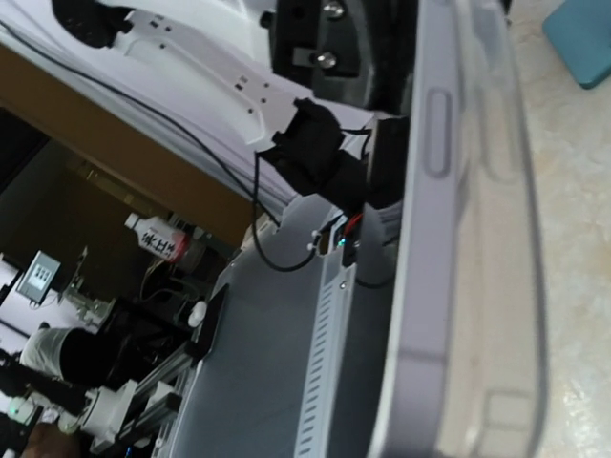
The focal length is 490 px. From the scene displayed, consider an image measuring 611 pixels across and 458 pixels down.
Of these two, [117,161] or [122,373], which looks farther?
[122,373]

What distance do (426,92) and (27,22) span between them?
81.9 centimetres

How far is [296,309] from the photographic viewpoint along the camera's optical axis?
1.997 feet

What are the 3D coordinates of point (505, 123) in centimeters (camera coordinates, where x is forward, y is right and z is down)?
(7.2, 3.2, -1.7)

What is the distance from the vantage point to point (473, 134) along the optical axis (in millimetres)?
71

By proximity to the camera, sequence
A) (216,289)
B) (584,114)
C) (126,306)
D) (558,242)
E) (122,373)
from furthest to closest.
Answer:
(126,306)
(122,373)
(216,289)
(584,114)
(558,242)

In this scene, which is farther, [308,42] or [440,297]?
[308,42]

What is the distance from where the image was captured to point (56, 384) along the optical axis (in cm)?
94.5

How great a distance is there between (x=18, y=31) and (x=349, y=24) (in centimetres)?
74.6

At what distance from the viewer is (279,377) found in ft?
1.793

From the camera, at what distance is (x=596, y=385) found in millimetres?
227

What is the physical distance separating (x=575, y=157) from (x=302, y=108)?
0.931 feet

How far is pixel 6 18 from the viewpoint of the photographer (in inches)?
26.74

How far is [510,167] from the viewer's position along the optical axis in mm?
69

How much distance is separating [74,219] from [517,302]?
18.099 feet

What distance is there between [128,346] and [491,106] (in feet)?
11.258

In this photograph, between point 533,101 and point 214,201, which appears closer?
point 533,101

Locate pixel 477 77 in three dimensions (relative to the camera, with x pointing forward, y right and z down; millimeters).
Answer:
(77, 29, -25)

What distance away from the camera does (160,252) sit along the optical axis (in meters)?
1.027

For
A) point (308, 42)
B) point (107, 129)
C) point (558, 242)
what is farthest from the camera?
point (107, 129)

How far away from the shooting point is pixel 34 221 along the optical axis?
15.646 ft

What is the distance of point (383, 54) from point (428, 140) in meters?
0.071

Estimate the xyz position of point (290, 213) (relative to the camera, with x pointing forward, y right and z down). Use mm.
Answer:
(854, -18, -28)
